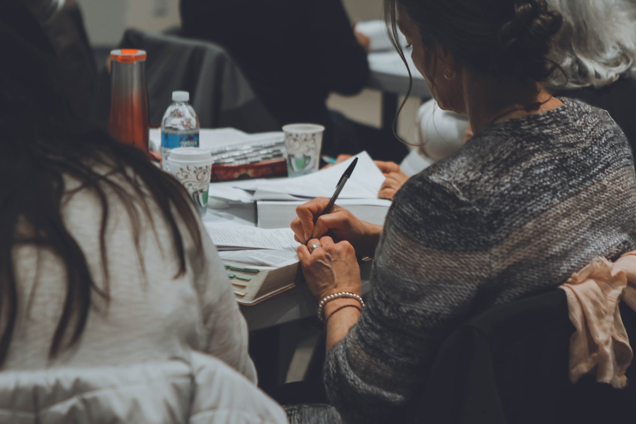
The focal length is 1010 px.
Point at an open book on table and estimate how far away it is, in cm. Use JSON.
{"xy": [257, 260], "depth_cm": 164.0}
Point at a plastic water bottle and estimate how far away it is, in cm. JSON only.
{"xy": [178, 126], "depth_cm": 203.8}
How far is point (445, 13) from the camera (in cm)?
148.4
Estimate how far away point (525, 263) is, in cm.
142.4
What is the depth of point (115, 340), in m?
1.20
